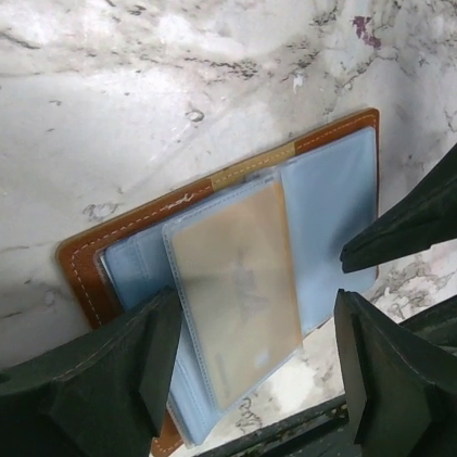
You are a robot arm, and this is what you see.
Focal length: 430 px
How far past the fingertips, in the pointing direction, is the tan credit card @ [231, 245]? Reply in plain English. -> Along where the gripper points, the separation between its tips and the tan credit card @ [231, 245] is 22 mm.
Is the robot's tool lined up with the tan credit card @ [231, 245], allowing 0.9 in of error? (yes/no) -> yes
